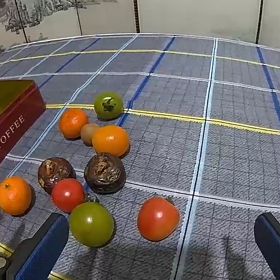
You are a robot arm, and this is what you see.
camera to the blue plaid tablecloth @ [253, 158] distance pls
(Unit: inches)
About 8.4 in.
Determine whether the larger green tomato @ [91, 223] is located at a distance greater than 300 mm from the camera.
Nope.
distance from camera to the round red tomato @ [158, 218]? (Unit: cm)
About 15.4 cm.
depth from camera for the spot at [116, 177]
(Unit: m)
About 0.198 m.
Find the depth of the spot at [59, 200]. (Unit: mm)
About 180 mm.
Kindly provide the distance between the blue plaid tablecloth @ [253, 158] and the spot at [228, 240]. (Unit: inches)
About 3.9 in.
